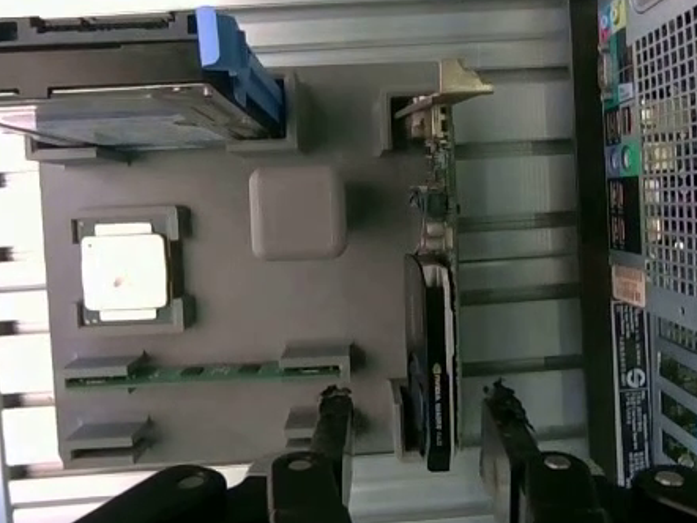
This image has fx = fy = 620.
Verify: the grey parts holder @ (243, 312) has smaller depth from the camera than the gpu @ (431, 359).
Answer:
No
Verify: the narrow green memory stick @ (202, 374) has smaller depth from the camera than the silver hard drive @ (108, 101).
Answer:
No
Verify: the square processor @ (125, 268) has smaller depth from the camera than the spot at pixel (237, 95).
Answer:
No
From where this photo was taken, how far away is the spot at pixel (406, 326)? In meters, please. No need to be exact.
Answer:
0.32 meters
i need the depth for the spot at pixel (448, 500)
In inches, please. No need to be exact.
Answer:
14 inches
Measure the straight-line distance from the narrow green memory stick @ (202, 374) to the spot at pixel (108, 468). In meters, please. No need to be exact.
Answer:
0.09 meters
